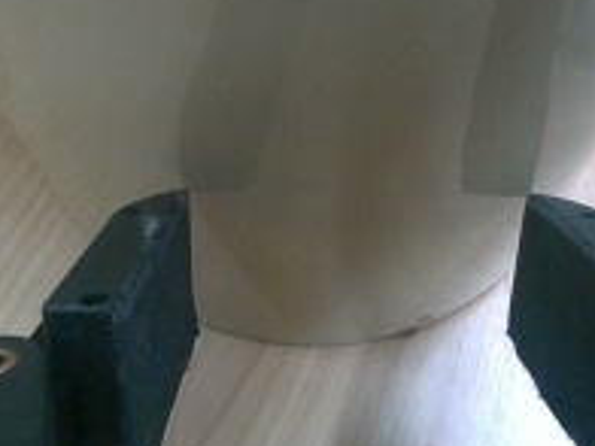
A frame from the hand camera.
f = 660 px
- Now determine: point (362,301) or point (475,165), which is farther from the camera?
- point (362,301)
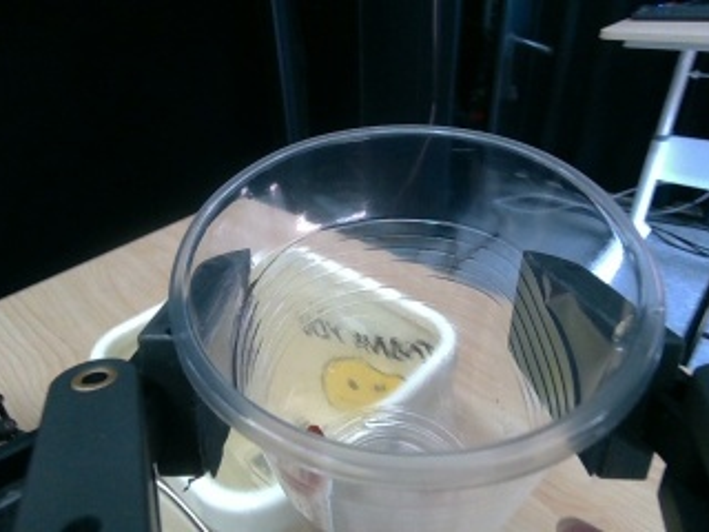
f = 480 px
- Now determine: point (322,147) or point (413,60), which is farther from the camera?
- point (413,60)
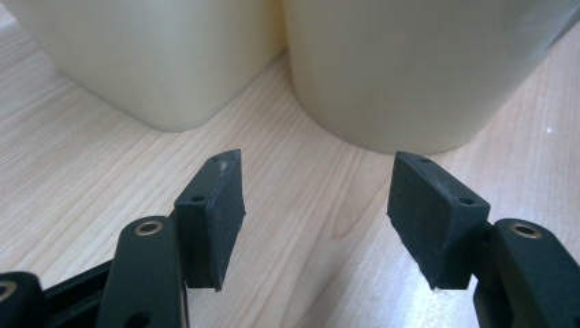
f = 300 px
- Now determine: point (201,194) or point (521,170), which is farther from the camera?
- point (521,170)
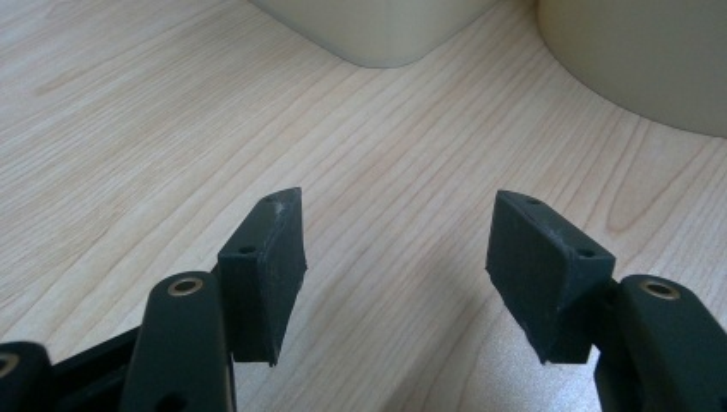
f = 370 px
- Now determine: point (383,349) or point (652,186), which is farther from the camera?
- point (652,186)
